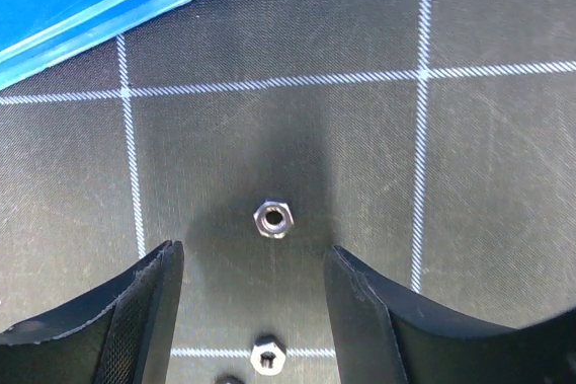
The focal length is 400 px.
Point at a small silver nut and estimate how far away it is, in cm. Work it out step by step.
Pixel: (274, 220)
Endpoints: (260, 233), (288, 205)
Apparent size = √((288 − 260)² + (233 − 205)²) = 40 px
Actual size ≈ 1.6 cm
Depth = focal length × actual size / apparent size = 400 × 1.6 / 40 = 16.0 cm
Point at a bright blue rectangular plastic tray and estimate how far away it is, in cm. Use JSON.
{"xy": [11, 18], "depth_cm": 14.5}
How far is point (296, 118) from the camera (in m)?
0.15
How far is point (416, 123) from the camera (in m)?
0.14
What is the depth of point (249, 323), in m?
0.17
